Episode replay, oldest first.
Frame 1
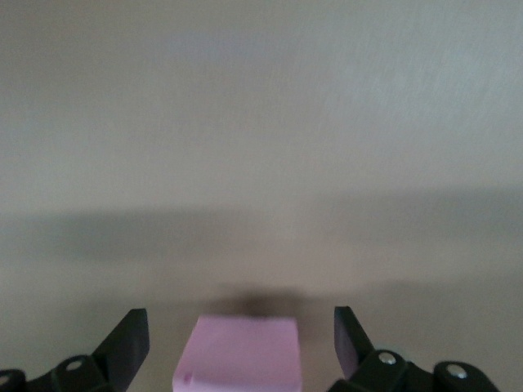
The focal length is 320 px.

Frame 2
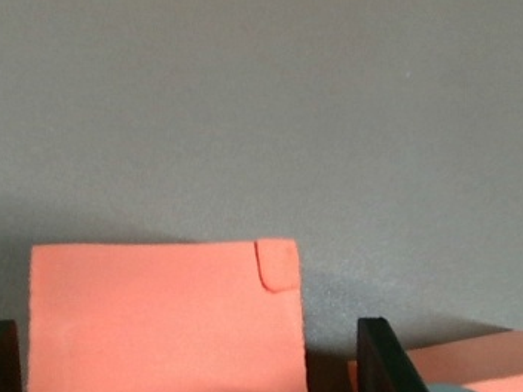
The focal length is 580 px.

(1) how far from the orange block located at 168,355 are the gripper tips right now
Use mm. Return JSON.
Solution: {"answer_mm": 40}
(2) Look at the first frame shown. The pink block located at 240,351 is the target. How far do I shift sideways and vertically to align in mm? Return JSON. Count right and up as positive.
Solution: {"right_mm": -1, "up_mm": -22}
